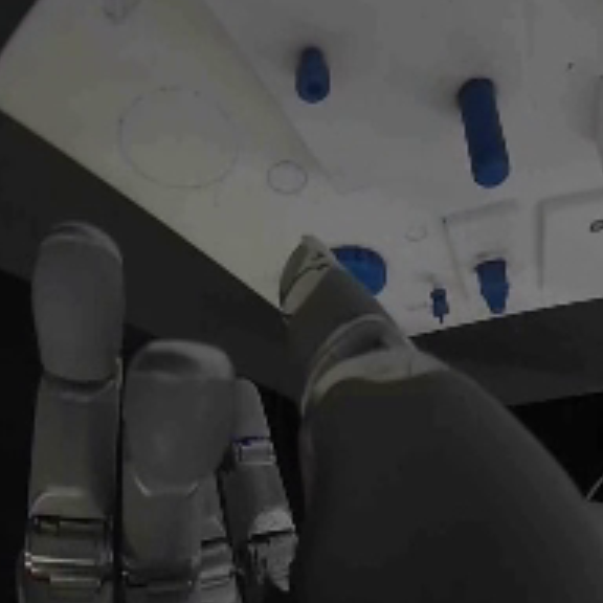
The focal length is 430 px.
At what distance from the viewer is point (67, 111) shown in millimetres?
189

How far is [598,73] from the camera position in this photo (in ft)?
0.55

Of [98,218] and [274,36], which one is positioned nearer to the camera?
[274,36]

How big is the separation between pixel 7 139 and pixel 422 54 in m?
0.20

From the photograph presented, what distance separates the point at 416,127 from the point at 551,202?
0.374ft

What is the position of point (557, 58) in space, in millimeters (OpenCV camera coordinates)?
(109, -95, 165)

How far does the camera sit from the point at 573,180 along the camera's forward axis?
228mm

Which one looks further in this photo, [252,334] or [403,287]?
[252,334]

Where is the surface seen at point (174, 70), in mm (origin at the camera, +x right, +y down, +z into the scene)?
(-55, -83, 180)

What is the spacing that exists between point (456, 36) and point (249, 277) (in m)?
0.21

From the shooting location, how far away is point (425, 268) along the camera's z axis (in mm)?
319

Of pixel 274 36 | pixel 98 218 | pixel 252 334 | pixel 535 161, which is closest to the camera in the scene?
pixel 274 36

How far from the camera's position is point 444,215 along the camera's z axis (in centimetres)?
26.3

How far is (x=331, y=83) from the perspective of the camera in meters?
0.17

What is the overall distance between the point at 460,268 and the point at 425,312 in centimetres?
7.6

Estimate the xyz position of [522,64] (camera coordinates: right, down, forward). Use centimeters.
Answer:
(8.8, -8.5, 16.0)

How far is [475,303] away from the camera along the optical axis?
0.36m

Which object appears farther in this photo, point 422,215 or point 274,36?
point 422,215

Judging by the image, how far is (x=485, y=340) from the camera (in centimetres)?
44.7

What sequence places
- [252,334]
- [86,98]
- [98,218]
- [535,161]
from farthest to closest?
[252,334] → [98,218] → [535,161] → [86,98]

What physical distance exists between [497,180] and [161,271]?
23.8cm

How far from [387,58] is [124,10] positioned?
0.10 m

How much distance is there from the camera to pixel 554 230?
0.866ft
